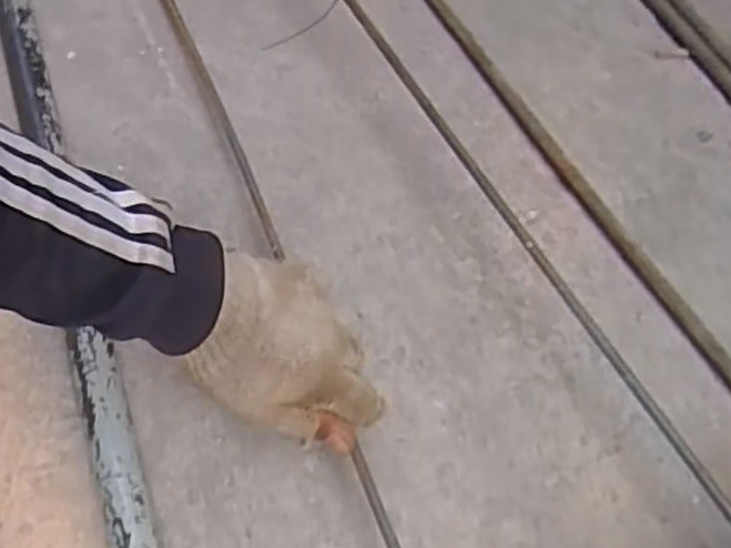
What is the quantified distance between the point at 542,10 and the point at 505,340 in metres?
0.34

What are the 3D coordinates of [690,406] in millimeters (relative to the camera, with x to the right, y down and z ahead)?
(212, 86, 631)

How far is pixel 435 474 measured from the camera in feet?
1.89

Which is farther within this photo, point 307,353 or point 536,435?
point 536,435

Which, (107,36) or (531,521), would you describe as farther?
(107,36)

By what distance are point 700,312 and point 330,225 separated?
10.52 inches

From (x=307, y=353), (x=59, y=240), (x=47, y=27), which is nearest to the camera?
(x=59, y=240)

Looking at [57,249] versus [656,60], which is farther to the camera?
[656,60]

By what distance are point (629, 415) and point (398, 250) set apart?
0.19 metres

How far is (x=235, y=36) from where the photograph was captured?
28.03 inches

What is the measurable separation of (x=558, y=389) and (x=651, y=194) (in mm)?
190

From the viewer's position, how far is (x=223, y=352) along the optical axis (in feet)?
1.54

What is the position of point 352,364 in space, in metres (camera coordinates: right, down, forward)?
(-0.010, 0.054, 0.529)

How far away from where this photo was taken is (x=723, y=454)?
0.62m

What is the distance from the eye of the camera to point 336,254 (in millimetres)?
639

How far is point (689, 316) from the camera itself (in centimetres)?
64.1

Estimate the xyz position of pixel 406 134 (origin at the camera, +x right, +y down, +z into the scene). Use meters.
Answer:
(0.031, -0.114, 0.699)

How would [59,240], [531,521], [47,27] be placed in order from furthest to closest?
1. [47,27]
2. [531,521]
3. [59,240]

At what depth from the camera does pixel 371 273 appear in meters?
0.64

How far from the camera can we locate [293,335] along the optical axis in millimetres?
489

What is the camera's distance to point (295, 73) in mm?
710

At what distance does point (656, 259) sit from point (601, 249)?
38mm

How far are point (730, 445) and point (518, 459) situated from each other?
143 millimetres
